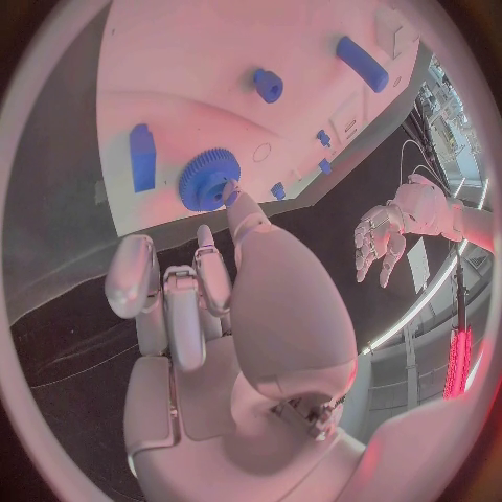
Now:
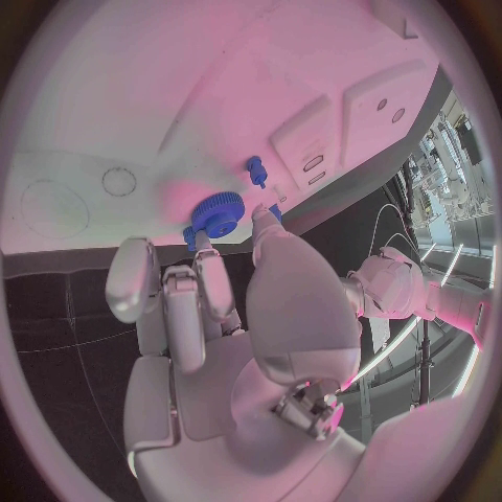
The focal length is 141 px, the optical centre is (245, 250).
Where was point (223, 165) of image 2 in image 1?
[308, 137]
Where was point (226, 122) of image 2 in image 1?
[315, 116]
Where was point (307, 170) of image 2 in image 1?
[347, 131]
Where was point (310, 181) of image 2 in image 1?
[347, 137]
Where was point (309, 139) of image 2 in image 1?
[348, 114]
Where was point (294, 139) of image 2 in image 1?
[342, 117]
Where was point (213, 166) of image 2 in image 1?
[304, 139]
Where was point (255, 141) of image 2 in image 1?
[324, 122]
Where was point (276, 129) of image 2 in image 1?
[333, 113]
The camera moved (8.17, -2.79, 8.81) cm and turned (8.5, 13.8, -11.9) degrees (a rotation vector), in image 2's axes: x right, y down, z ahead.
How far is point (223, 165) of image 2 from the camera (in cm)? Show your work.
Match in image 1: (308, 137)
Lens distortion: too large to triangulate
Depth ≈ 10.3 cm
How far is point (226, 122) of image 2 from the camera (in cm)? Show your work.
Match in image 1: (315, 116)
Lens distortion: too large to triangulate
Depth ≈ 7.1 cm
